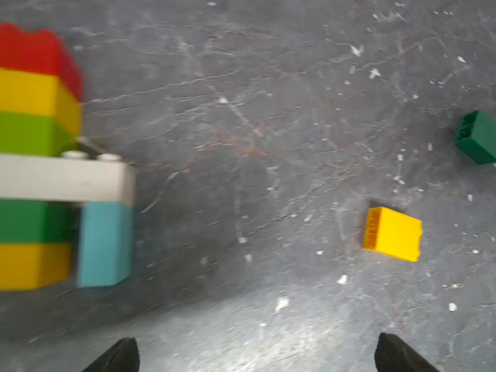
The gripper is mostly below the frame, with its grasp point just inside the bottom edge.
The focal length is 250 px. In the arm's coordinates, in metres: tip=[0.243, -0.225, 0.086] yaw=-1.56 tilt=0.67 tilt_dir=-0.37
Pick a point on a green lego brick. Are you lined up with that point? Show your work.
Green lego brick: pixel (482, 136)
Going straight down, the gripper lands at: (226, 310)
Offset right in the image ≈ 0.228 m
Offset up in the image ≈ 0.134 m
Image right, in the arm's axes = (cos(yaw), sin(yaw)) = (cos(-1.56), sin(-1.56)) = (0.011, -1.000)
Image up, in the arm's axes = (-sin(yaw), cos(yaw)) = (1.000, 0.011)
Move = offset right · image right + offset up · image up = 0.228 · (0.011, -1.000) + 0.134 · (1.000, 0.011) = (0.137, -0.227) m
Target = tip + move = (0.243, -0.225) + (0.137, -0.227) = (0.380, -0.452) m
Distance to move = √(0.137² + (-0.227)²) = 0.265 m
Lined up (within 0.02 m)? 0.265 ≥ 0.02, so no
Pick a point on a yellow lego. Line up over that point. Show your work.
Yellow lego: pixel (393, 230)
Going straight down, the gripper lands at: (226, 310)
Offset right in the image ≈ 0.127 m
Offset up in the image ≈ 0.052 m
Image right, in the arm's axes = (cos(yaw), sin(yaw)) = (cos(-1.56), sin(-1.56)) = (0.011, -1.000)
Image up, in the arm's axes = (-sin(yaw), cos(yaw)) = (1.000, 0.011)
Move = offset right · image right + offset up · image up = 0.127 · (0.011, -1.000) + 0.052 · (1.000, 0.011) = (0.053, -0.126) m
Target = tip + move = (0.243, -0.225) + (0.053, -0.126) = (0.296, -0.351) m
Distance to move = √(0.053² + (-0.126)²) = 0.137 m
Lined up already (within 0.02 m)? 0.137 ≥ 0.02, so no
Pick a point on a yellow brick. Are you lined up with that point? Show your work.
Yellow brick: pixel (5, 90)
Going straight down, the gripper lands at: (226, 310)
Offset right in the image ≈ -0.112 m
Offset up in the image ≈ 0.107 m
Image right, in the arm's axes = (cos(yaw), sin(yaw)) = (cos(-1.56), sin(-1.56)) = (0.011, -1.000)
Image up, in the arm's axes = (-sin(yaw), cos(yaw)) = (1.000, 0.011)
Move = offset right · image right + offset up · image up = -0.112 · (0.011, -1.000) + 0.107 · (1.000, 0.011) = (0.106, 0.113) m
Target = tip + move = (0.243, -0.225) + (0.106, 0.113) = (0.349, -0.112) m
Distance to move = √(0.106² + 0.113²) = 0.155 m
Lined up (within 0.02 m)? 0.155 ≥ 0.02, so no
